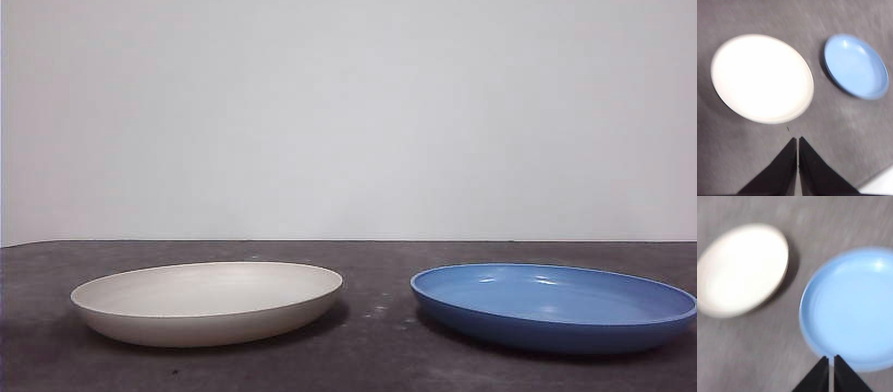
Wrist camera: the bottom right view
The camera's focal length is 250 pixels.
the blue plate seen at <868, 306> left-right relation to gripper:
Right.
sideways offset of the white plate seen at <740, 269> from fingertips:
Left by 17.6 cm.
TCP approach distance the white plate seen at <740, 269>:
38.8 cm.
